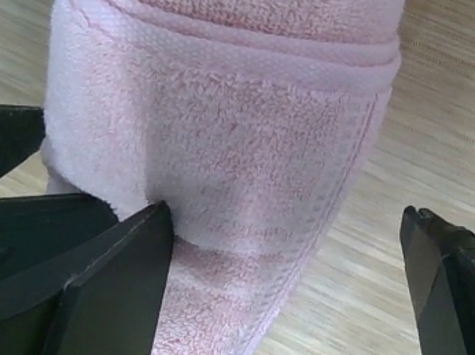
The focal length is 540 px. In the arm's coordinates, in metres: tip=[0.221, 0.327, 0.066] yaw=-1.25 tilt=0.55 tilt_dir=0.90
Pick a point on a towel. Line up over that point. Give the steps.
Towel: pixel (225, 52)
Going straight down, the gripper lands at: (285, 220)
Offset right in the image ≈ -0.010 m
Offset up in the image ≈ 0.050 m
Image right, in the arm's axes = (cos(yaw), sin(yaw)) = (cos(-1.25), sin(-1.25)) = (0.315, -0.949)
Image up, in the arm's axes = (-sin(yaw), cos(yaw)) = (0.949, 0.315)
Move = offset right × image right + offset up × image up = -0.010 × (0.315, -0.949) + 0.050 × (0.949, 0.315) = (0.044, 0.025) m
Goal = tip + move = (0.221, 0.327) + (0.044, 0.025) = (0.265, 0.352) m
Distance to move = √(0.044² + 0.025²) = 0.051 m
Lined up before the move (within 0.02 m)? 0.051 ≥ 0.02, so no
